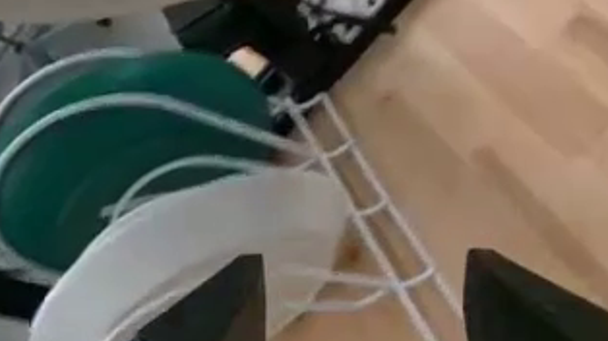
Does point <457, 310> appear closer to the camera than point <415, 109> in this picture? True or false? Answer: True
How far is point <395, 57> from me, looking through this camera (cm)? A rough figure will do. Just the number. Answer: 54
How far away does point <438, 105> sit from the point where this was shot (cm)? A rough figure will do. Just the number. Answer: 49
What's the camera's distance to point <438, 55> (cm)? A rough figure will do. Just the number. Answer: 51
